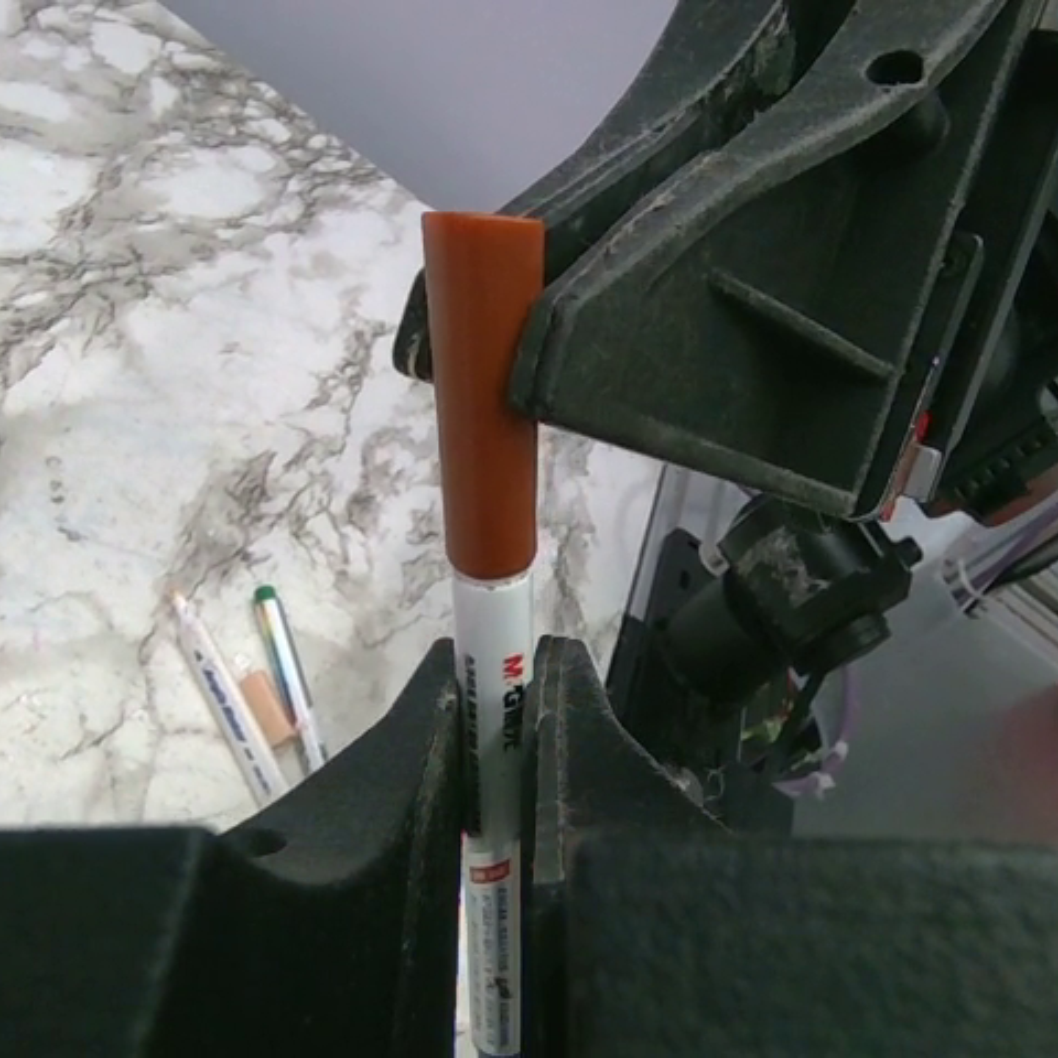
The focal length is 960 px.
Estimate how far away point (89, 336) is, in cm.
44.4
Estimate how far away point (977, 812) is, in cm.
63.1
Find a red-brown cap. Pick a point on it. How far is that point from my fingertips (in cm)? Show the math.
Where the fingertips would meet: at (506, 660), depth: about 14.9 cm
Red-brown cap: at (483, 247), depth: about 9.4 cm
Forward = object depth - fingertip depth = 9.4 - 14.9 = -5.5 cm
Right of the fingertips: about 0.0 cm
Down from the fingertips: about -4.7 cm
Total distance = sqrt(forward^2 + right^2 + down^2) = sqrt((-5.5)^2 + 0.0^2 + (-4.7)^2) = 7.2 cm
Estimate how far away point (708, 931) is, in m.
0.032
